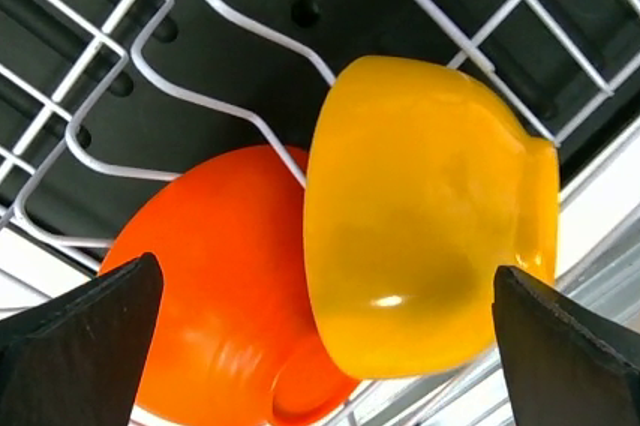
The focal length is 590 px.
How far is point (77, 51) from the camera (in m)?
0.239
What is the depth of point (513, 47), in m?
0.267
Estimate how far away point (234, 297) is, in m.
0.175
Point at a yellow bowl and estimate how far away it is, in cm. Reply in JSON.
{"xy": [432, 192], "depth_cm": 15.9}
